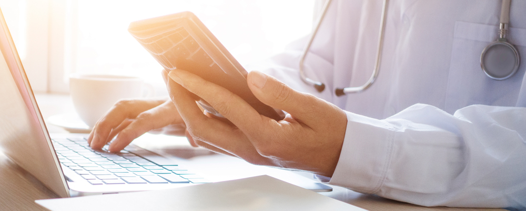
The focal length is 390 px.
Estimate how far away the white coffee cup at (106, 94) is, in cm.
81.0
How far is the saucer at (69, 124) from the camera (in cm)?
80.6
